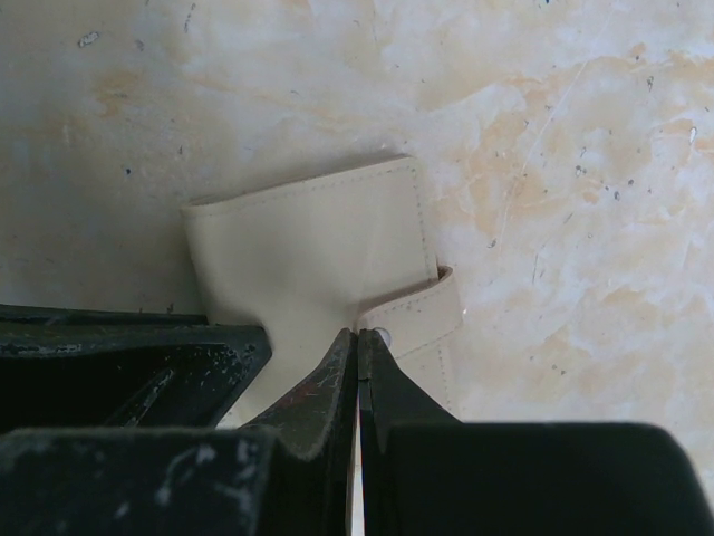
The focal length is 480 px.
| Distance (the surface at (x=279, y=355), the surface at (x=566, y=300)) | 0.117 metres |
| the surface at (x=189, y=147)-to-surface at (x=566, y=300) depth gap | 0.044 metres |
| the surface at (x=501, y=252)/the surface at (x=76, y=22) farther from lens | the surface at (x=501, y=252) |
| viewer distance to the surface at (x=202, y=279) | 0.144 metres |
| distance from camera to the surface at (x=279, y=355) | 0.156 metres |
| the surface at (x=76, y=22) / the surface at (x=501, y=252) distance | 0.153 metres |
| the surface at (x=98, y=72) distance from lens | 0.139 metres |
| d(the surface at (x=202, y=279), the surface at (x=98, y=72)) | 0.066 metres |
